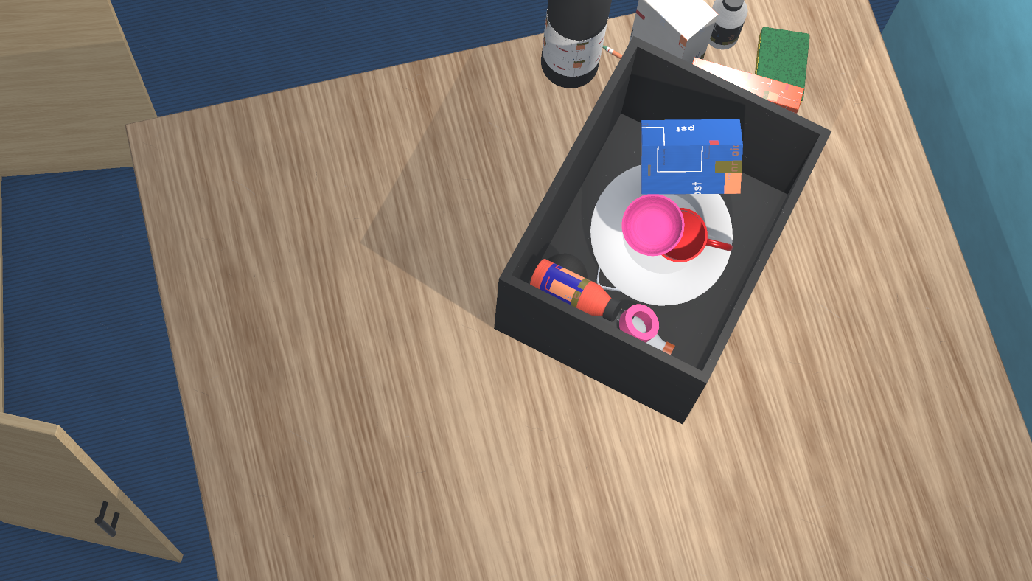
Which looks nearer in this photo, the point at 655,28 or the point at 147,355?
the point at 655,28

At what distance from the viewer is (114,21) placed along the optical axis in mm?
2551

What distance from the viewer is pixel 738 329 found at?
2.309 meters

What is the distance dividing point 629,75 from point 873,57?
432mm

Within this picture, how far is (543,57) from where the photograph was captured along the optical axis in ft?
7.851

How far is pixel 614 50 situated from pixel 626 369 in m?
0.545

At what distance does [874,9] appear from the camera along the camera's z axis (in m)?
3.268

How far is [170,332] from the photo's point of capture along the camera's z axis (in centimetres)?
227.3

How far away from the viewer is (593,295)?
2138 mm

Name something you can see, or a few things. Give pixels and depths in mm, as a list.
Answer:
- box (675,26): 2272 mm
- sponge (783,56): 2418 mm

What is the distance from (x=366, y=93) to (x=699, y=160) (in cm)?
55.3

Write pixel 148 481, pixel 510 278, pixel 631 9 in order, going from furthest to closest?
pixel 631 9 → pixel 148 481 → pixel 510 278

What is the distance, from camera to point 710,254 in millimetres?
2266

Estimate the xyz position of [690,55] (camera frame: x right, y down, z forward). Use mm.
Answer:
(254, -342, 2343)

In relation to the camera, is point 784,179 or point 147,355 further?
point 147,355

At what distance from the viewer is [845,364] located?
7.544ft

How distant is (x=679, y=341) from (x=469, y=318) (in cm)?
30.1

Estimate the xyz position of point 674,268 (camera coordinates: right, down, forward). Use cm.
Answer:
(22.7, -3.1, 229.1)
